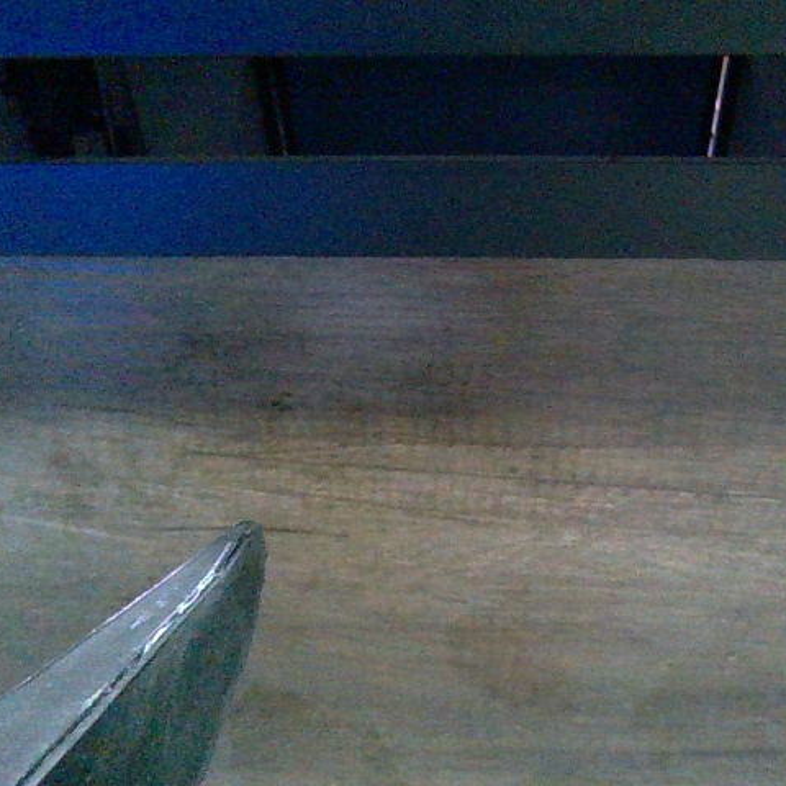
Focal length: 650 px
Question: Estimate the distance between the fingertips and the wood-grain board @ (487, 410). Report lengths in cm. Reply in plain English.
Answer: 15.2cm.

